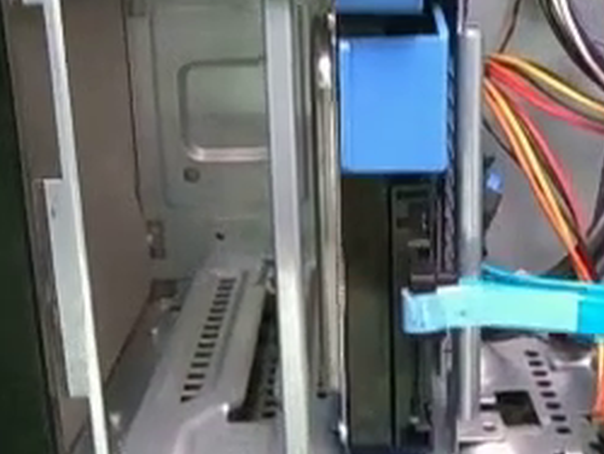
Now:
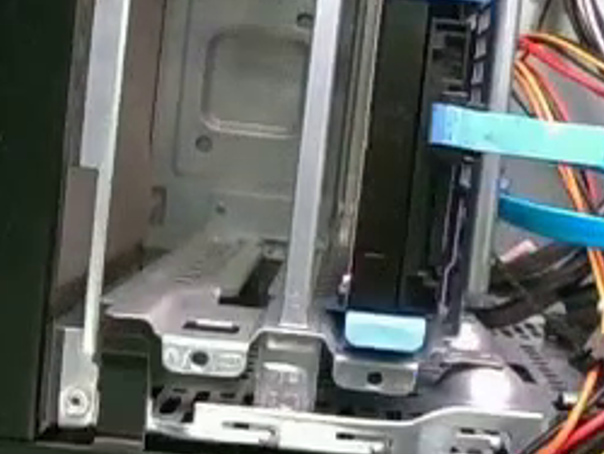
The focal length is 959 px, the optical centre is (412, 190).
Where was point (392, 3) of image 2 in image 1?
[348, 183]
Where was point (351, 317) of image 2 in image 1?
out of view
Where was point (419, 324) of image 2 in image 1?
out of view
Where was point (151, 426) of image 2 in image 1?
out of view
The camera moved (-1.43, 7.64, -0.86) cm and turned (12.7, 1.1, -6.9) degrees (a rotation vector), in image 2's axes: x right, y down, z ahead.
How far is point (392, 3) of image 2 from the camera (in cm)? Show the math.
In image 1: (348, 183)
Lens distortion: small
Without the rotation = (348, 183) rotated by (-12.7, -1.1, 6.9) degrees = (316, 389)
Shift in y = 389 − 3 = 386 px
Pixels from centre = 389 − 190 = 199 px
Depth = (focal length × move down − pixels from centre × move ahead) ÷ shift = (959 × 7.64 − 199 × (-0.86)) ÷ 386 = (7326.76 − (-171.14)) ÷ 386 = 7497.9 ÷ 386 = 19.4 cm
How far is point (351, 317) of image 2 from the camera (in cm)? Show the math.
In image 1: out of view, so can't triangulate
Estimated depth ≈ 19.3 cm
